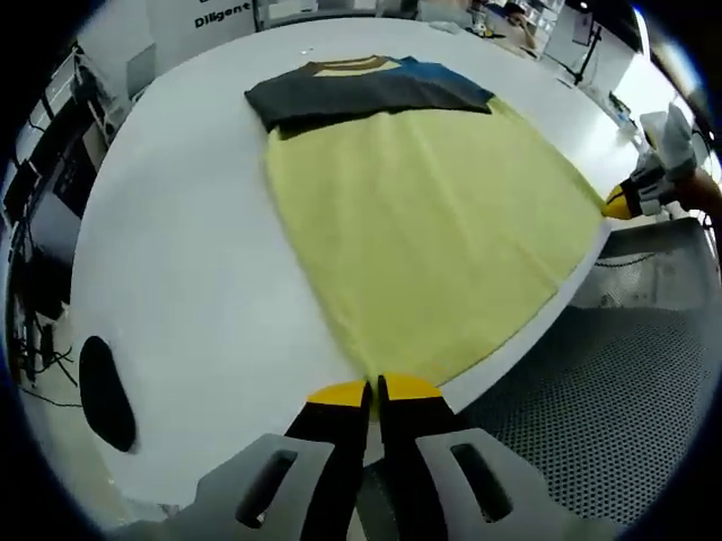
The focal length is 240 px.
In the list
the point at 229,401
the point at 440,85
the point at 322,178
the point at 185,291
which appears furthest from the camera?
the point at 440,85

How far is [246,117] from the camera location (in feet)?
0.693

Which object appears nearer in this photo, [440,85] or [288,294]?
[288,294]

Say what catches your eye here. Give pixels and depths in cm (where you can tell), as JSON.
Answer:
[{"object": "garment", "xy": [429, 225], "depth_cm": 16.4}, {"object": "white panel", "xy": [220, 16]}, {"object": "dark band", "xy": [361, 96]}]

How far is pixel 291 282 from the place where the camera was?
0.145m

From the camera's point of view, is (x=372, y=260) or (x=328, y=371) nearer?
(x=328, y=371)

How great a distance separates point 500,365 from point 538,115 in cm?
44.4

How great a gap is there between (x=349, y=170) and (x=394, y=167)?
3.7cm

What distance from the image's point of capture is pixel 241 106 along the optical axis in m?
0.223

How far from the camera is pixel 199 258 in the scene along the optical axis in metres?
0.146

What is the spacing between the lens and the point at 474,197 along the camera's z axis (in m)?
0.178

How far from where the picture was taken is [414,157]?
7.49 inches

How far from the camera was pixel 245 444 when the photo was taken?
0.341ft

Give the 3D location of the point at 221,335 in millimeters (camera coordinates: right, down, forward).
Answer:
(-92, 41, 128)

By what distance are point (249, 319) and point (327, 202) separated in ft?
0.317

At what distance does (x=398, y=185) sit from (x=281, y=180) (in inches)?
3.64

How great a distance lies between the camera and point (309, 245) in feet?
0.504

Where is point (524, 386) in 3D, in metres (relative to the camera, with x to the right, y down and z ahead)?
(0.112, 0.082, 0.129)
